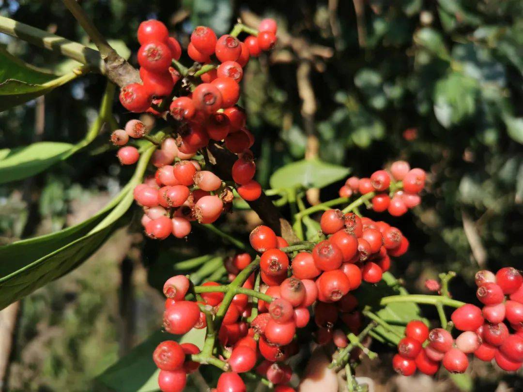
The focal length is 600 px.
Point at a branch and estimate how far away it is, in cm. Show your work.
Position in the image: (257, 203)
Opposite edges: (209, 144), (294, 241)
Span in the image = sqrt((294 - 209)**2 + (241 - 144)**2) = 129 px
Real span ~ 3.0 cm
Depth = focal length * real span / span in the image = 600 * 3.0 / 129 = 14.0 cm
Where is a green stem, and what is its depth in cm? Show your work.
Position in the image: (422, 299)
Opposite edges: (381, 298), (464, 302)
Span in the image = sqrt((464 - 381)**2 + (302 - 298)**2) = 83 px
Real span ~ 2.0 cm
Depth = focal length * real span / span in the image = 600 * 2.0 / 83 = 14.5 cm
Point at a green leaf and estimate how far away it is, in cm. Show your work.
Position in the image: (307, 174)
Opposite edges: (270, 177), (349, 170)
Span in the image = sqrt((349 - 270)**2 + (177 - 170)**2) = 79 px
Real span ~ 2.6 cm
Depth = focal length * real span / span in the image = 600 * 2.6 / 79 = 19.7 cm
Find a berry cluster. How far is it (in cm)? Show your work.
Position in the image: (191, 125)
Opposite edges: (178, 236), (202, 26)
Span in the image = sqrt((202 - 178)**2 + (236 - 26)**2) = 211 px
Real span ~ 4.4 cm
Depth = focal length * real span / span in the image = 600 * 4.4 / 211 = 12.5 cm
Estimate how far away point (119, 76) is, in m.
0.131
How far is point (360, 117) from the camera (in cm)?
24.4
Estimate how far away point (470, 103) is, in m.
0.202
